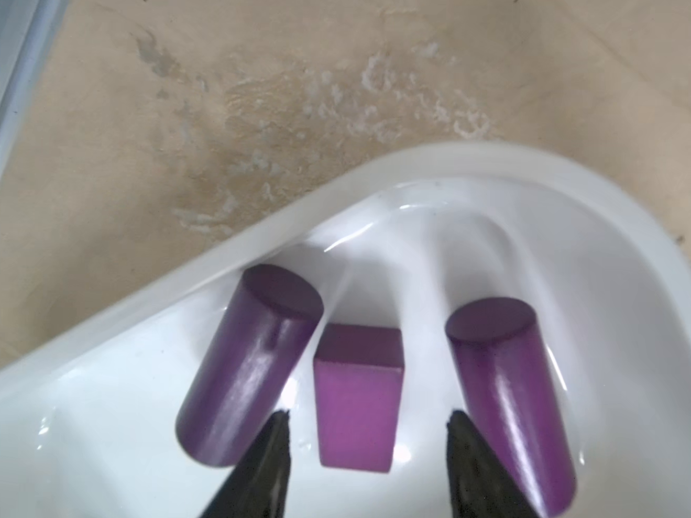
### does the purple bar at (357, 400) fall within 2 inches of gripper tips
Yep

